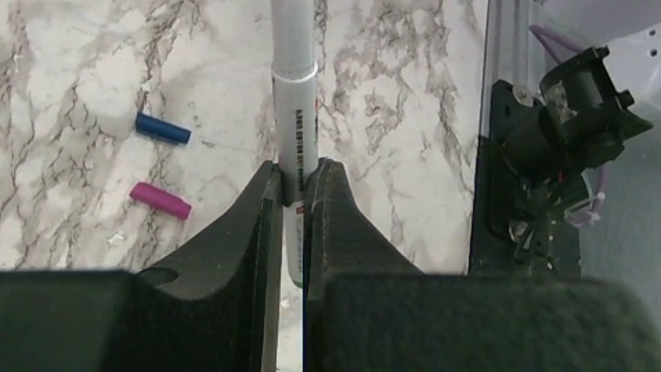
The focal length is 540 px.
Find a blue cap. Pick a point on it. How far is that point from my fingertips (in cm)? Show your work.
Where the fingertips would meet: pixel (299, 174), depth ~ 14.9 cm
Blue cap: pixel (162, 130), depth ~ 39.8 cm
Ahead = object depth - fingertip depth = 39.8 - 14.9 = 24.9 cm
Right of the fingertips ~ -11.3 cm
Down from the fingertips ~ -0.1 cm
Straight-line distance = sqrt(ahead**2 + right**2 + down**2) = sqrt(24.9**2 + (-11.3)**2 + (-0.1)**2) = 27.3 cm
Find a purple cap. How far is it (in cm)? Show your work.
Position in the image: (144, 192)
Edges: (134, 188), (189, 212)
Size in the image = sqrt((189 - 134)**2 + (212 - 188)**2) = 60 px
True size ~ 4.1 cm
Depth = focal length * true size / size in the image = 540 * 4.1 / 60 = 36.9 cm
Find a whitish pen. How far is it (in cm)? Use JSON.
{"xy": [295, 65], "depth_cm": 10.6}
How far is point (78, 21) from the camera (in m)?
0.42
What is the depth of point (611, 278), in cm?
54.1
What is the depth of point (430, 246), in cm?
46.5
